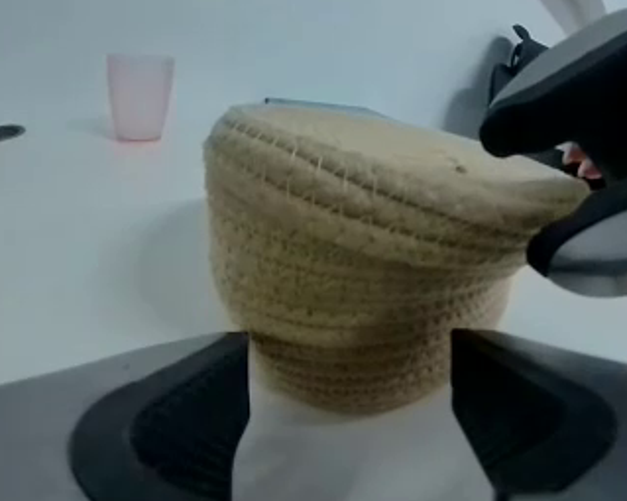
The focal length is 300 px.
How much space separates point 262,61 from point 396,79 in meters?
0.330

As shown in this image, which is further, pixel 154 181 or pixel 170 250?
pixel 154 181

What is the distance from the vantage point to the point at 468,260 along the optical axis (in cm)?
7.9

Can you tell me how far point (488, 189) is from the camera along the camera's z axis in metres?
0.072

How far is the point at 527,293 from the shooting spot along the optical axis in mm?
206

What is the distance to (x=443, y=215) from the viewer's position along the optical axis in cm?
7.0

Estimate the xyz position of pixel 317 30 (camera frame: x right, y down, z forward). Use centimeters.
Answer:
(-0.3, -39.8, 44.5)

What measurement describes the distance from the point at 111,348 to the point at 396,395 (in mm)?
128

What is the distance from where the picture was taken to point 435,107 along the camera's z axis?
0.707 meters

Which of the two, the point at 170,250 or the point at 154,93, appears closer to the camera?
the point at 170,250

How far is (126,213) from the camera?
8.33 inches

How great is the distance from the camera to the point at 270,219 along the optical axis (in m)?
0.082

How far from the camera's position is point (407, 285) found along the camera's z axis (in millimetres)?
86

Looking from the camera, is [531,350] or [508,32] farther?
[508,32]

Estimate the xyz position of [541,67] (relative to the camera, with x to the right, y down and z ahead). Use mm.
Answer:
(83, -64, 75)

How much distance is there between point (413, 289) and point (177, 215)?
0.637 ft

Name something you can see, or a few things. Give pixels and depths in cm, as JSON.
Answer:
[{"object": "woven box", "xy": [354, 309], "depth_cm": 9.2}]

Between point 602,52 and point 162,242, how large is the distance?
249 millimetres
